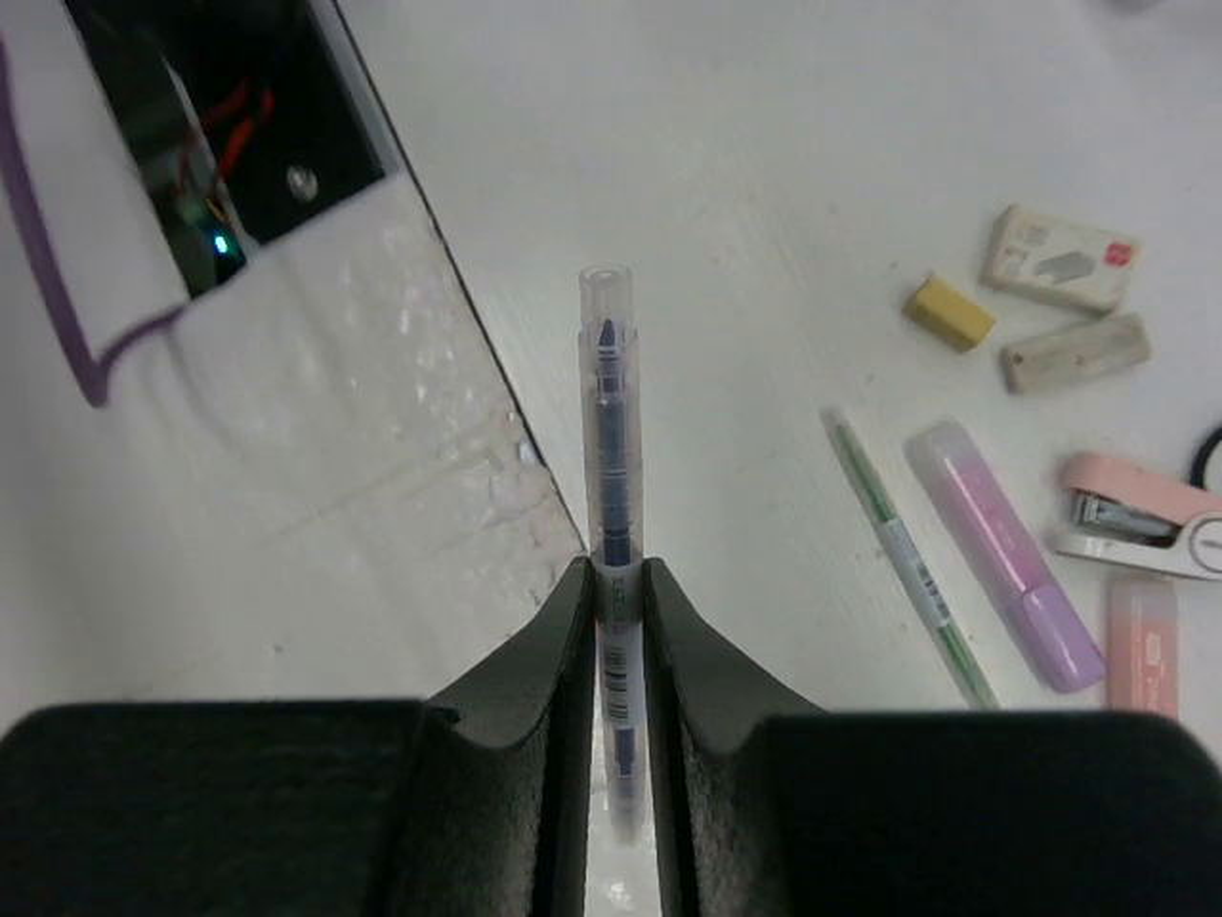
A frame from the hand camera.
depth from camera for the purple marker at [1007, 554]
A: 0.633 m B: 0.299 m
B
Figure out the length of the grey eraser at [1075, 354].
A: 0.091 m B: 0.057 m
B
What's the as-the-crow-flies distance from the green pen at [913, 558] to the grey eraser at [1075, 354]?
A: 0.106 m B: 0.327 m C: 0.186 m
A
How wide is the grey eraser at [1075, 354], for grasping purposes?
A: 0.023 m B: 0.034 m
A
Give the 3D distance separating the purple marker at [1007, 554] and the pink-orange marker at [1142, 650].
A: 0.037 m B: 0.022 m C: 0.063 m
C
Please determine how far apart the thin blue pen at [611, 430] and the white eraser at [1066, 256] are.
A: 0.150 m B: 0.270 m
B
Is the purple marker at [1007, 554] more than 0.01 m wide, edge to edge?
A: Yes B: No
A
